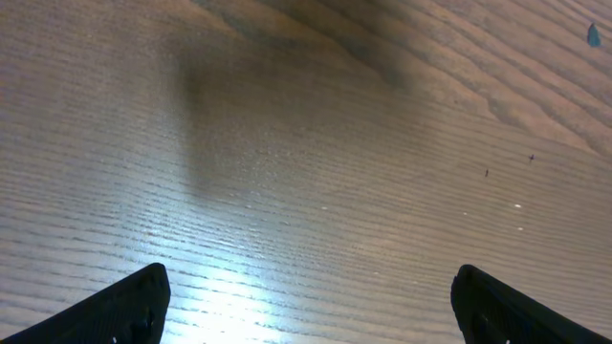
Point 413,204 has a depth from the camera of 0.205m.
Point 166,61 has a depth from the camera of 0.162m.
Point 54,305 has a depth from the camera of 0.165m.
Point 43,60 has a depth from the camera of 0.150m.
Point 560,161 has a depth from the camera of 0.228m.
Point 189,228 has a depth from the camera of 0.176m.
